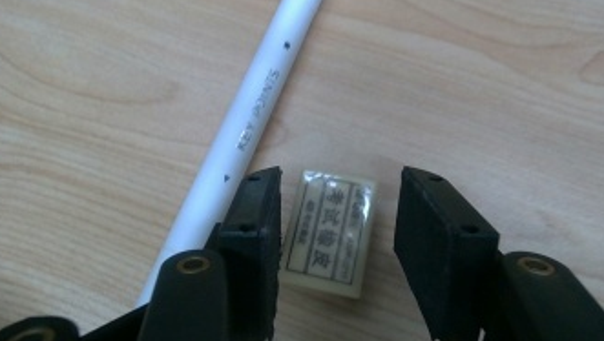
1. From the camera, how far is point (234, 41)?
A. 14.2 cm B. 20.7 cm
A.
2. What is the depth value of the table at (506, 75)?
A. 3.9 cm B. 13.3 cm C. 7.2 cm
B.
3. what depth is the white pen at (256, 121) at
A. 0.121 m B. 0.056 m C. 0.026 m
A.
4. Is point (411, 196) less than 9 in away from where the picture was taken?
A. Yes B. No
A.
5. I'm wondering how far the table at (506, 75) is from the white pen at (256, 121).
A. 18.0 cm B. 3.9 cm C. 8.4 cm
C.
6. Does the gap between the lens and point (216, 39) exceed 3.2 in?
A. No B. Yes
B.
